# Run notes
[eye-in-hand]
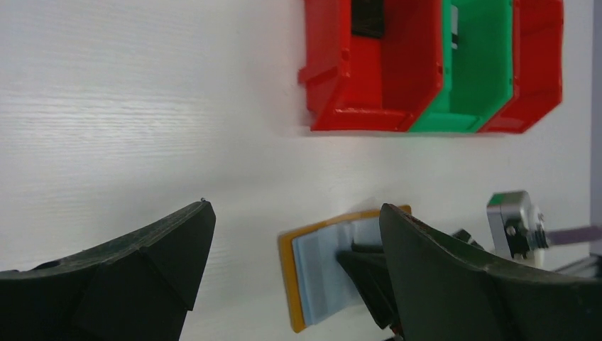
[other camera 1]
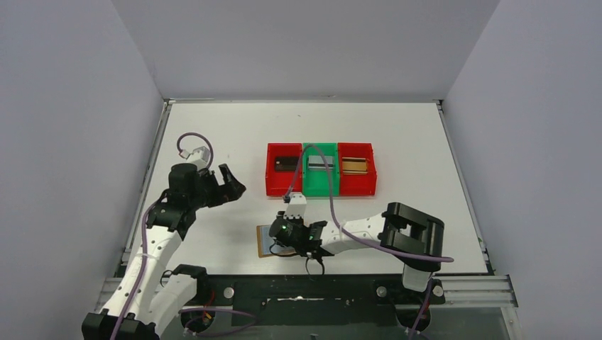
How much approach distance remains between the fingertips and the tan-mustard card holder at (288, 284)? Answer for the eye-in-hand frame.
27mm
